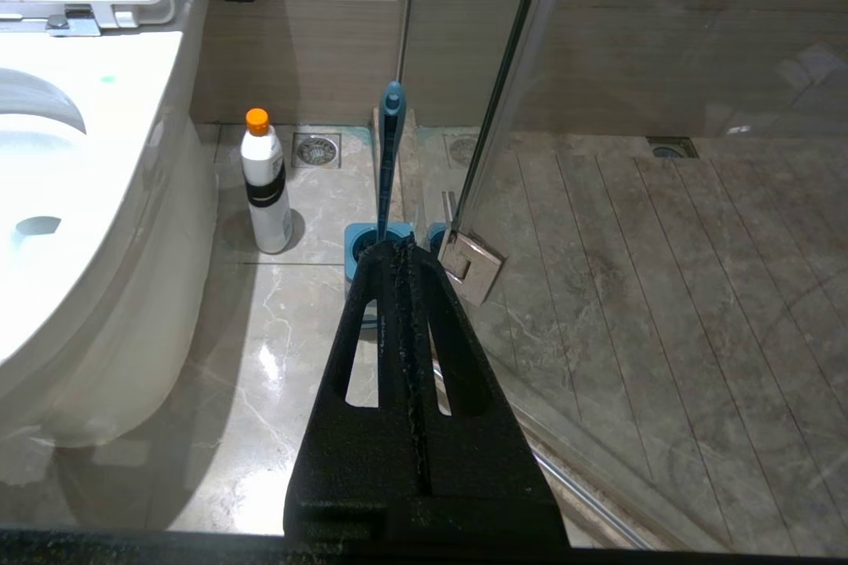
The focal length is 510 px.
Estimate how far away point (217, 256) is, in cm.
83.4
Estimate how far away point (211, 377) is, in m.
0.736
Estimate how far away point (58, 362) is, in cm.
41.5
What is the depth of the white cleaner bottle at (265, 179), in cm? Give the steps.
Physical size ~ 5.6 cm
Edges: (245, 183), (284, 177)
Size in the image = sqrt((284 - 245)**2 + (183 - 177)**2) = 39 px
Distance = focal length * physical size / size in the image = 510 * 5.6 / 39 = 73.2 cm
